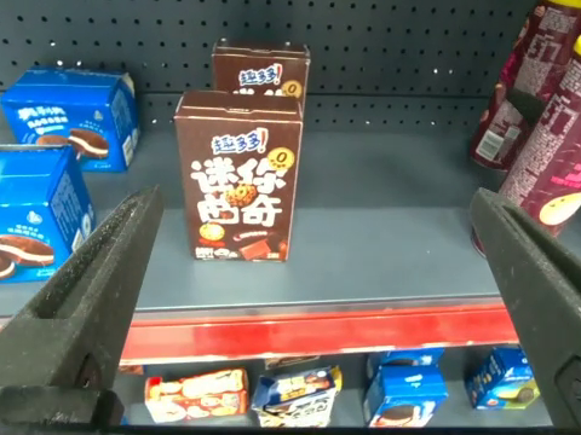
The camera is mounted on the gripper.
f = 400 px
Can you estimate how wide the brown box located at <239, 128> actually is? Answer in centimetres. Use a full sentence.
A gripper closing on the brown box located at <239, 128> needs an opening of about 8.8 cm.
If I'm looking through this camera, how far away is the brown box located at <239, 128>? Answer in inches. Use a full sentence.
From where the picture was taken, the brown box located at <239, 128> is about 11.1 in away.
